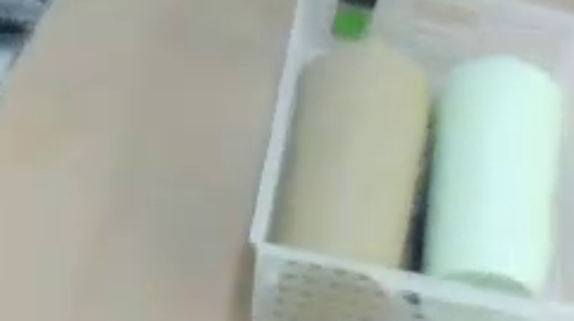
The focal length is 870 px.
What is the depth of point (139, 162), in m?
0.53
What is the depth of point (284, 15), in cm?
68.4
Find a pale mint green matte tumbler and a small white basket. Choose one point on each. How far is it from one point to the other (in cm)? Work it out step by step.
Pale mint green matte tumbler: at (489, 231), depth ≈ 43.4 cm
Small white basket: at (427, 317), depth ≈ 42.2 cm
Difference in the image plane ≈ 5.4 cm
Depth difference = 43.4 - 42.2 = 1.2 cm
Total distance = √(difference in the image plane² + depth difference²) = √(5.4² + 1.2²) = 5.5 cm
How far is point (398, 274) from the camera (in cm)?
39.6
